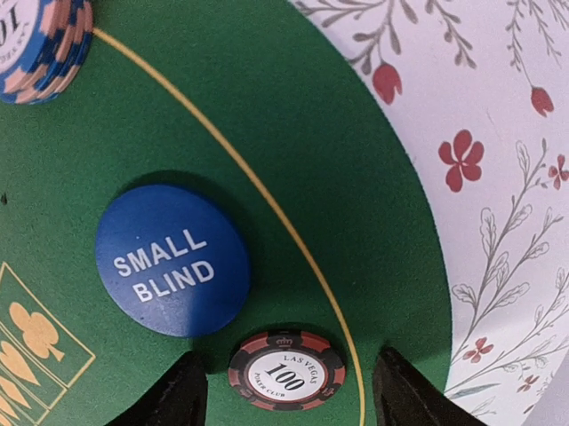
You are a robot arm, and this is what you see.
So is the surface at <325, 146> further from the camera than 0.12 metres, would you say? Return a boolean.
False
how far away is the surface at <406, 403> from the camera in this shot
[meters] Digits only.
0.068
Which would the camera see as farther away: the surface at <56, 401> or the surface at <159, 208>?
surface at <56, 401>
Between the surface at <406, 403> and the surface at <426, 148>, how far is it? [meters] Digits only.
0.071
